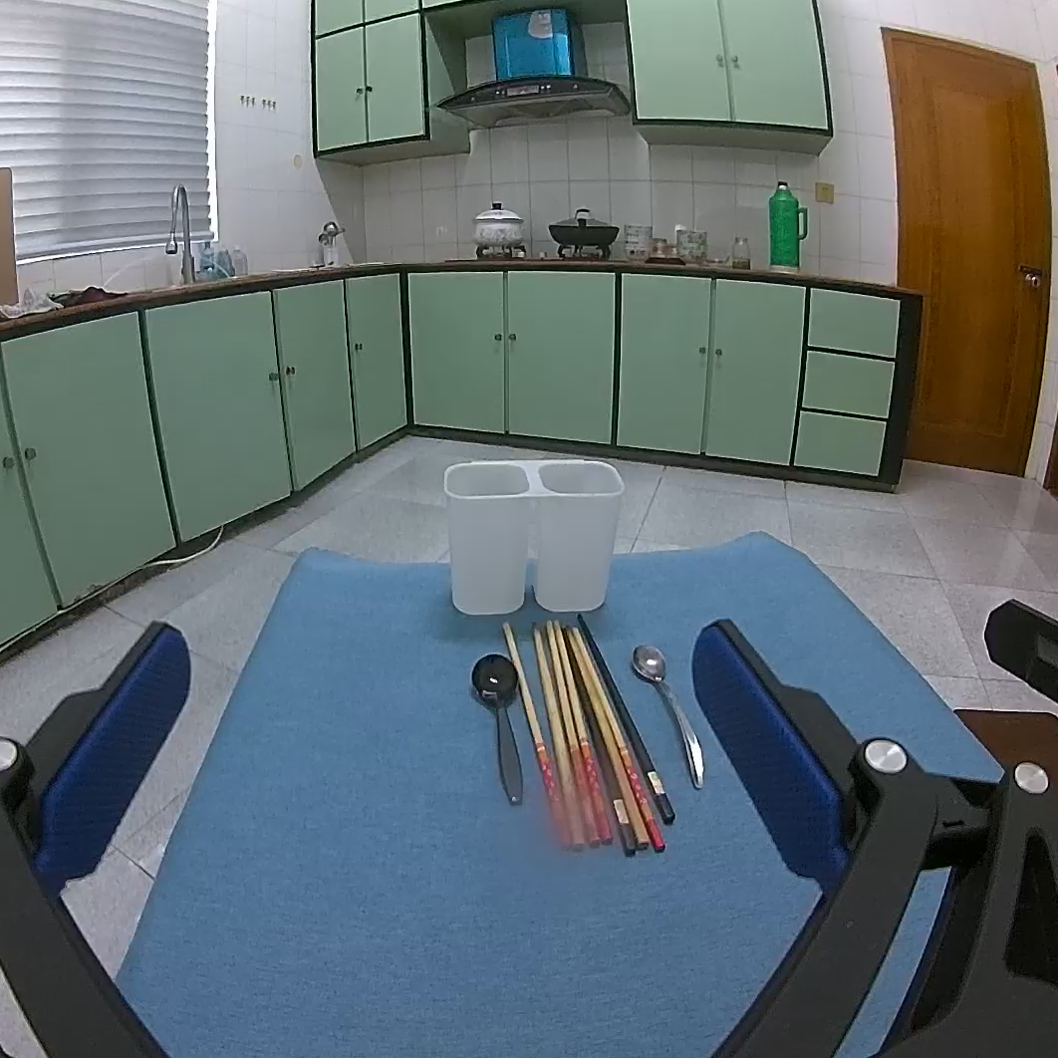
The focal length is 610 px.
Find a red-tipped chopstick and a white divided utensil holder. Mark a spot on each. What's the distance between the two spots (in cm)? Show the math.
Red-tipped chopstick: at (552, 794), depth ≈ 32.7 cm
White divided utensil holder: at (497, 502), depth ≈ 47.3 cm
Difference in the image plane ≈ 17.1 cm
Depth difference = 47.3 − 32.7 = 14.6 cm
Straight-line distance = √(difference in the image plane² + depth difference²) = √(17.1² + 14.6²) = 22.5 cm
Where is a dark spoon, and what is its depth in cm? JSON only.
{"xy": [491, 677], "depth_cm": 42.8}
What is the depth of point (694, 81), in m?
1.826
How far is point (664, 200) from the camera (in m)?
2.429
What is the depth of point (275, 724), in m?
0.389
